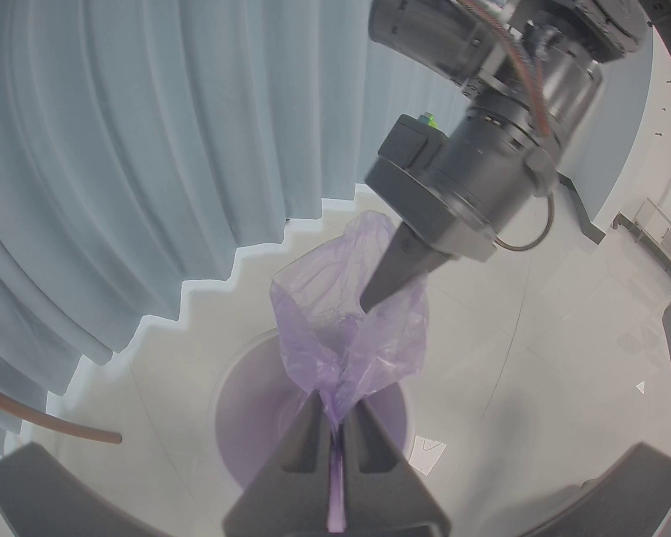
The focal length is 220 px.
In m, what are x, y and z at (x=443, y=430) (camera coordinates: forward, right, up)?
(0.362, 0.225, -0.332)

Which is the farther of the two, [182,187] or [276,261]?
[276,261]

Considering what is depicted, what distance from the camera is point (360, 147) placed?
0.805 metres

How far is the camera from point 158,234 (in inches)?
17.82

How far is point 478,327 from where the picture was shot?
52.8 centimetres

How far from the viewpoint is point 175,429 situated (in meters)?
0.341

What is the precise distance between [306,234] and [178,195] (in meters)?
0.450

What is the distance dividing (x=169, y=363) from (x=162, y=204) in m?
0.387

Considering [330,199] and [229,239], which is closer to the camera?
[229,239]

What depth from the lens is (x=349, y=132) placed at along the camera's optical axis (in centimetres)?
66.6

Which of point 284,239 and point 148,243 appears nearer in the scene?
point 148,243

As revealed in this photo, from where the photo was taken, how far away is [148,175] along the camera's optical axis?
1.154 ft

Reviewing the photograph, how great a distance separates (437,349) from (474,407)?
0.536ft

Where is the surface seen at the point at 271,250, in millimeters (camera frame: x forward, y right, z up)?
(721, -213, 59)

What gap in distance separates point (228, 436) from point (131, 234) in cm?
43.7

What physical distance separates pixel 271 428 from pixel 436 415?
0.332 meters

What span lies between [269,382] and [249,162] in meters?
0.490

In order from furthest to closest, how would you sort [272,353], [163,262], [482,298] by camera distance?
1. [482,298]
2. [163,262]
3. [272,353]

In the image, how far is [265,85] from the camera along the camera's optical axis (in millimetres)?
424

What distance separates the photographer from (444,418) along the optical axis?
1.243 feet

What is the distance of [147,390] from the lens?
38.7cm

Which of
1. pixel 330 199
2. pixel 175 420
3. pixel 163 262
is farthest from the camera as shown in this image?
pixel 330 199

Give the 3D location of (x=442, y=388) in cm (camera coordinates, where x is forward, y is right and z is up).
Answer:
(42.5, 24.0, -26.6)
